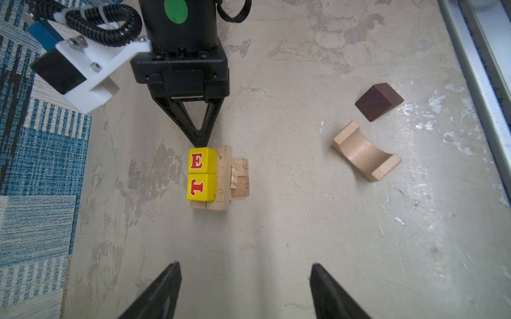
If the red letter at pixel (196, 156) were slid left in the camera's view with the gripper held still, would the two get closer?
no
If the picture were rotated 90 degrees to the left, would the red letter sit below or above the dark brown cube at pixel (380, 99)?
below
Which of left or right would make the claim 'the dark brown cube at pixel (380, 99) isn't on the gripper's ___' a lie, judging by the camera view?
right
